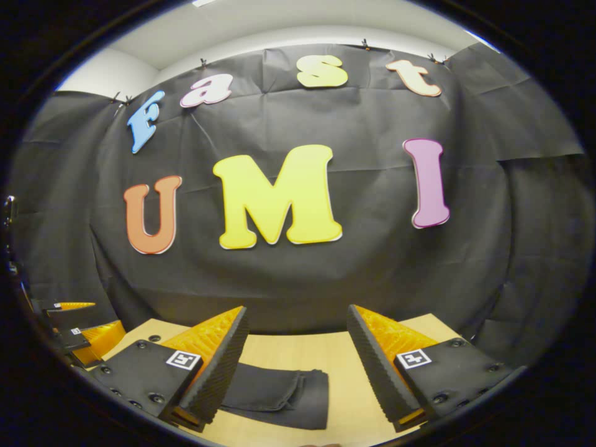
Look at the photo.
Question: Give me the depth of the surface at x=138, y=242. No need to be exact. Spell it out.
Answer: fifty-seven centimetres

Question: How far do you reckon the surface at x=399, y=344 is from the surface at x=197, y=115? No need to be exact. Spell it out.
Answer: eighty-eight centimetres

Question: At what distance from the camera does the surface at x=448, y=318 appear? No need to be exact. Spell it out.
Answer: fifty-five centimetres

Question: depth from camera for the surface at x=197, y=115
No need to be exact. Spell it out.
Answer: sixty centimetres

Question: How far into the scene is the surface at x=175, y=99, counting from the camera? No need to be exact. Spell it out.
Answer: fifty-nine centimetres

